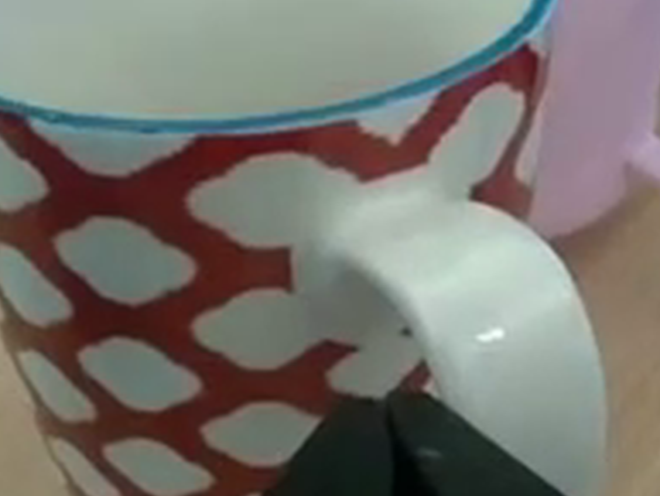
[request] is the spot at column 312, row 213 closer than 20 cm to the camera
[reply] yes
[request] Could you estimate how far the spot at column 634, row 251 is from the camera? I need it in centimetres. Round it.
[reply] 27 cm
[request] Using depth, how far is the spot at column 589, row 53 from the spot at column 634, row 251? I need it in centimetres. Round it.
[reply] 6 cm
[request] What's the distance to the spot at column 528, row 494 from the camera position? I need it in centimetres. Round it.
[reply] 9 cm
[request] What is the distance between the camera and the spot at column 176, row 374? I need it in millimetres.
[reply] 138 mm
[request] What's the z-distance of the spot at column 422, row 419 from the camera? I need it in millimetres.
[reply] 102 mm
